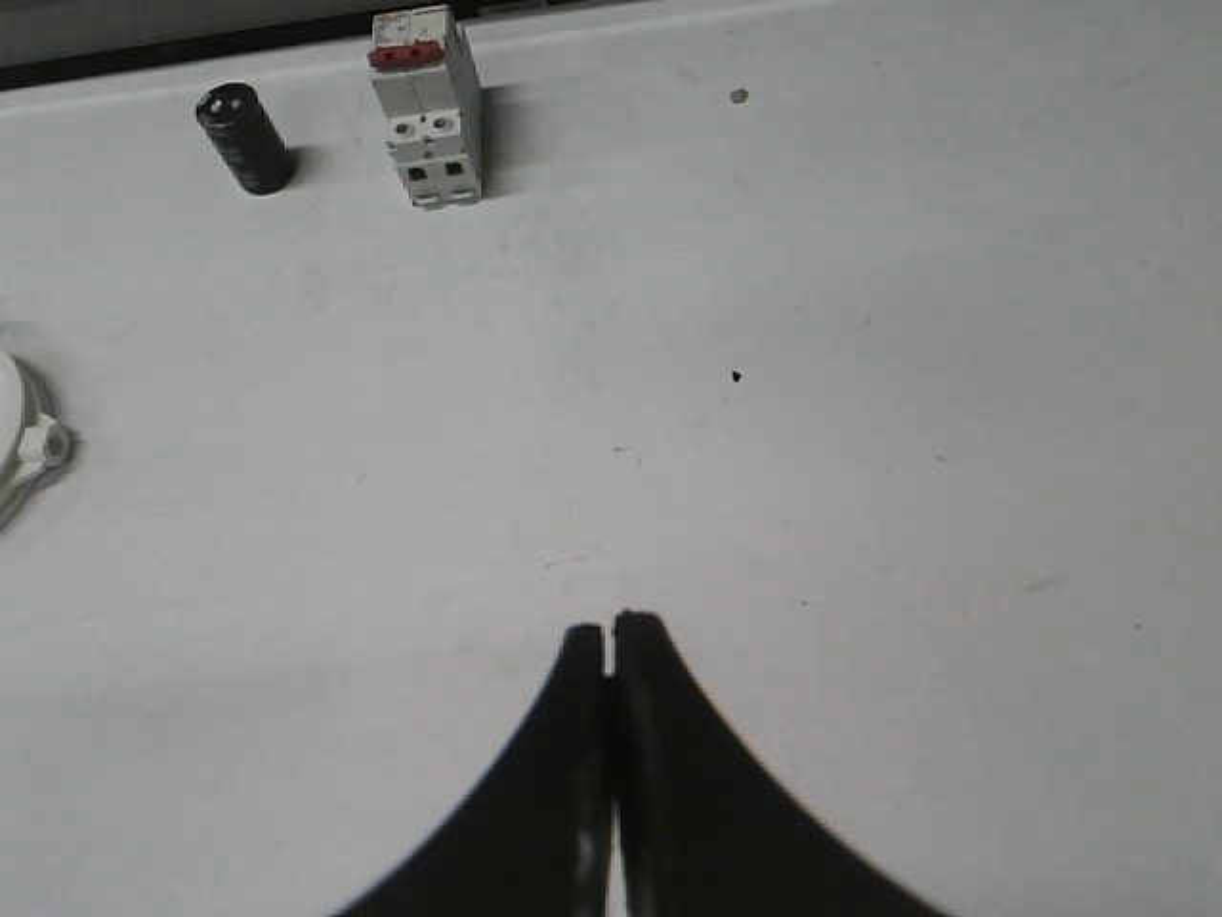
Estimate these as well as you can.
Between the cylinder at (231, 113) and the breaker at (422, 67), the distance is 10.1 cm.
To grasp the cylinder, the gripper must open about 2.7 cm.
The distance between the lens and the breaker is 41.5 cm.
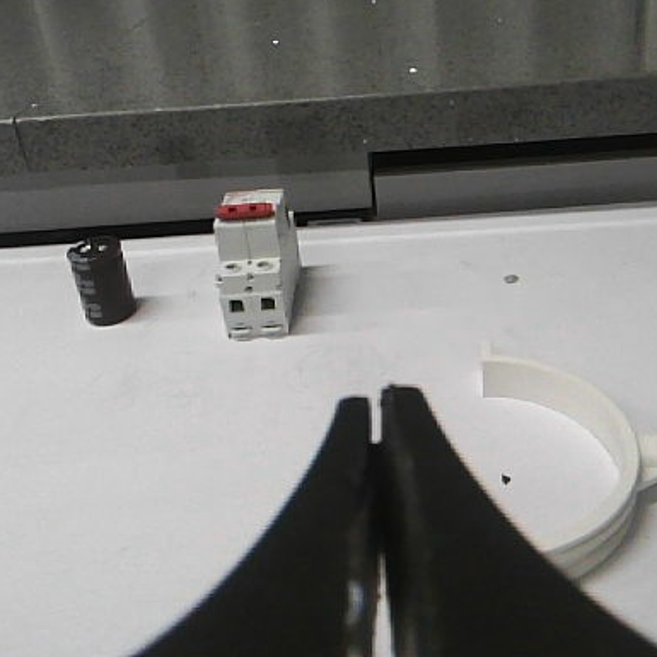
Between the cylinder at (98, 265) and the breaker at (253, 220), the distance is 10.0 cm.
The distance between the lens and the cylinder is 48.7 cm.
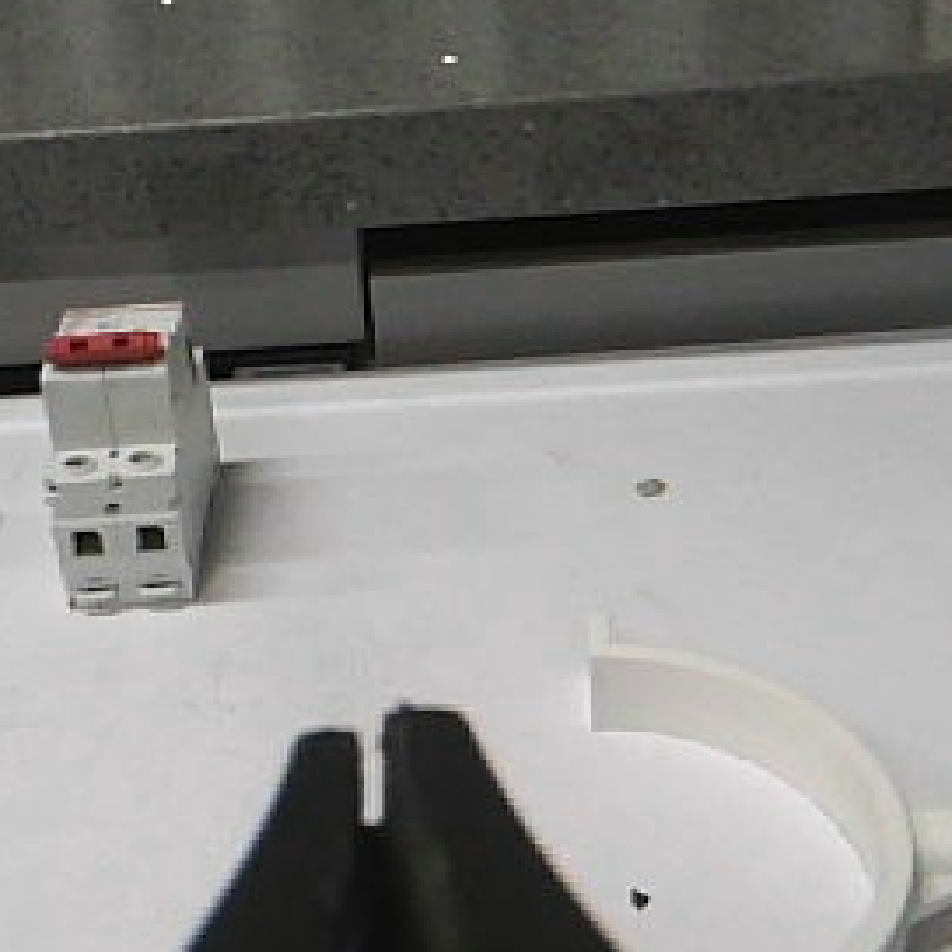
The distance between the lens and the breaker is 46.2 cm.
